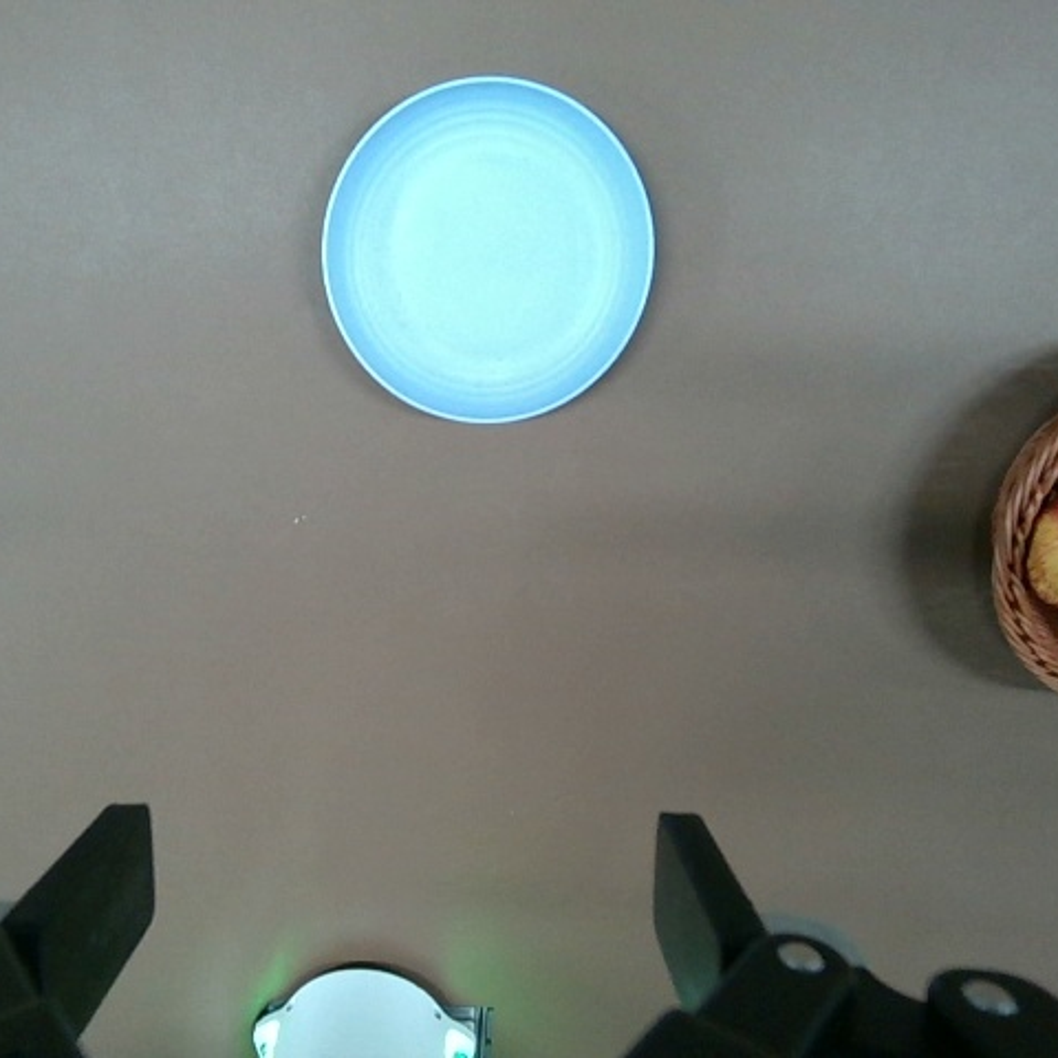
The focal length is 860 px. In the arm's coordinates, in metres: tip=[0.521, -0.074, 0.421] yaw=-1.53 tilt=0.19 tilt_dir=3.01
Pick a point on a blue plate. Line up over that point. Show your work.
Blue plate: pixel (488, 250)
Going straight down, the gripper lands at: (462, 458)
Offset right in the picture ≈ 0.018 m
Offset up in the picture ≈ 0.133 m
Picture right, in the arm's axes = (cos(yaw), sin(yaw)) = (cos(-1.53), sin(-1.53)) = (0.041, -0.999)
Picture up, in the arm's axes = (-sin(yaw), cos(yaw)) = (0.999, 0.041)
Move = offset right × picture right + offset up × picture up = 0.018 × (0.041, -0.999) + 0.133 × (0.999, 0.041) = (0.134, -0.013) m
Target = tip + move = (0.521, -0.074) + (0.134, -0.013) = (0.655, -0.087) m
Distance to move = √(0.134² + (-0.013)²) = 0.135 m
Lined up before moving (within 0.02 m)? 0.135 ≥ 0.02, so no
